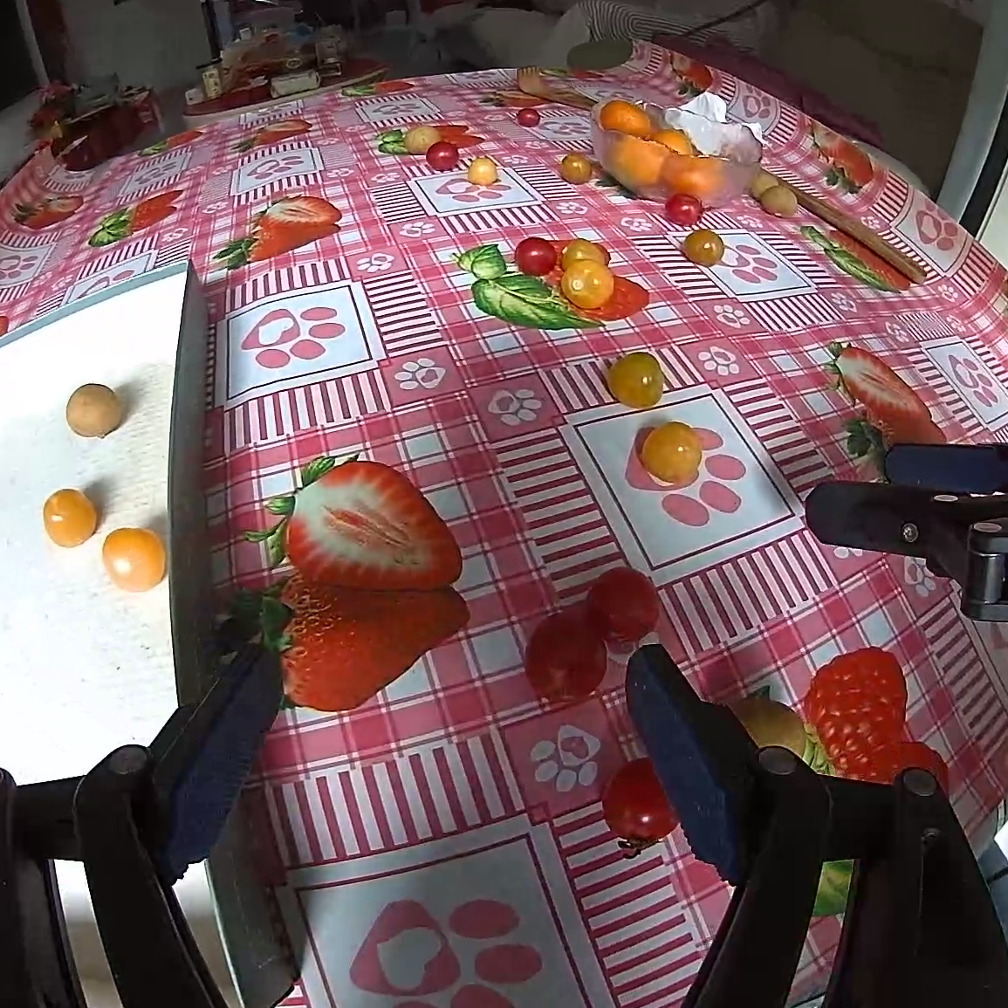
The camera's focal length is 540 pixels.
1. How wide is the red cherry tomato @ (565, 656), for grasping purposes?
2.1 centimeters, roughly.
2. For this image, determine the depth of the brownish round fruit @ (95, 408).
Roughly 18.6 centimeters.
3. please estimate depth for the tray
Around 14.1 centimeters.
